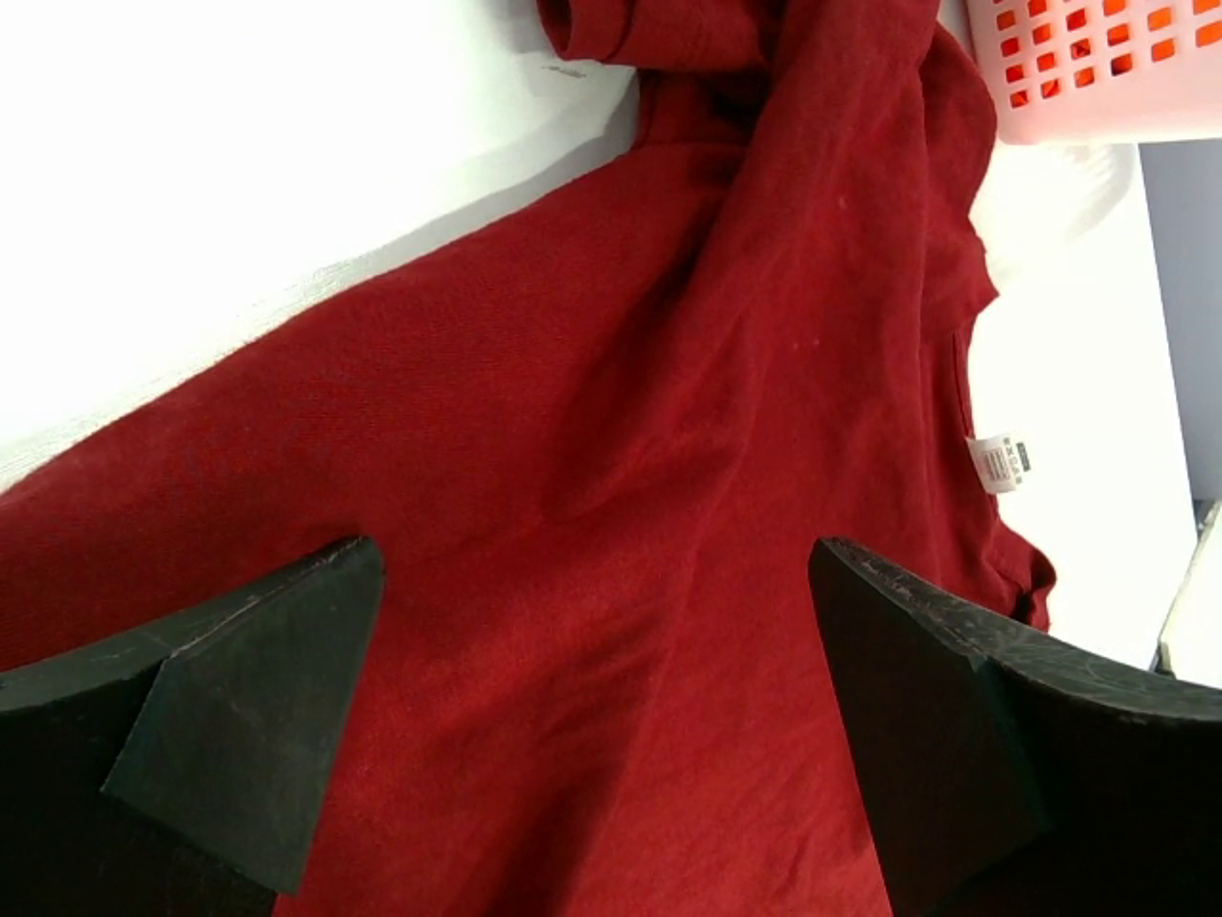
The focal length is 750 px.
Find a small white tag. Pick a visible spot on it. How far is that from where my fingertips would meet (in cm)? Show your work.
Where the fingertips would meet: at (587, 550), depth ≈ 14.9 cm
Small white tag: at (1003, 463), depth ≈ 29.8 cm
Ahead = object depth - fingertip depth = 29.8 - 14.9 = 14.9 cm
Right of the fingertips ≈ 16.1 cm
Down from the fingertips ≈ -1.9 cm
Straight-line distance = √(ahead² + right² + down²) = √(14.9² + 16.1² + (-1.9)²) = 22.0 cm
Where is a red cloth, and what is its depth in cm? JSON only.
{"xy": [596, 421], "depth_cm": 16.9}
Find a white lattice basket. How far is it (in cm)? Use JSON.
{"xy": [1075, 71], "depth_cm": 29.3}
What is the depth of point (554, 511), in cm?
16.3
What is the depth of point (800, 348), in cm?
23.4
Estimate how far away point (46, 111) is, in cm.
11.9
